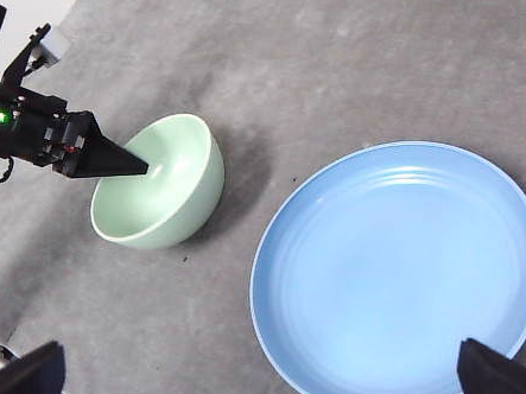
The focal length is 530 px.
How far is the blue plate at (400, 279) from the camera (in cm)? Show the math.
True size ≈ 19.5 cm
Opposite edges: (280, 375), (514, 182)
Size in pixels = √((514 - 280)² + (375 - 182)²) = 303 px
Distance = focal length × true size / size in pixels = 530 × 19.5 / 303 = 34.1 cm
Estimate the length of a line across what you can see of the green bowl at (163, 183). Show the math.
True size ≈ 12.8 cm
Opposite edges: (121, 244), (207, 125)
Size in pixels = √((207 - 121)² + (244 - 125)²) = 147 px
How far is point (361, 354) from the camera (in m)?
0.36
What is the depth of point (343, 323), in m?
0.37
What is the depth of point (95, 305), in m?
0.51
